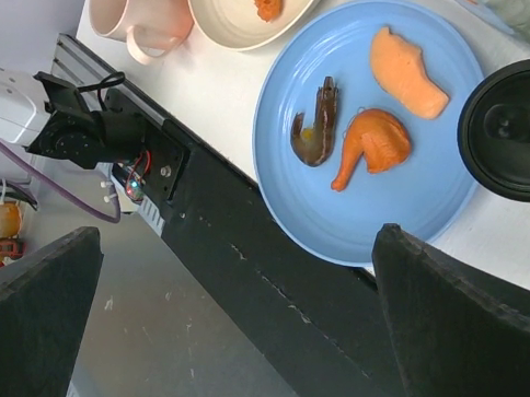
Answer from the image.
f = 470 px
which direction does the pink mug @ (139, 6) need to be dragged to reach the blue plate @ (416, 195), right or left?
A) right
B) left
A
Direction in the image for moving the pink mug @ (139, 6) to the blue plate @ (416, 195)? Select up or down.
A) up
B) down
B
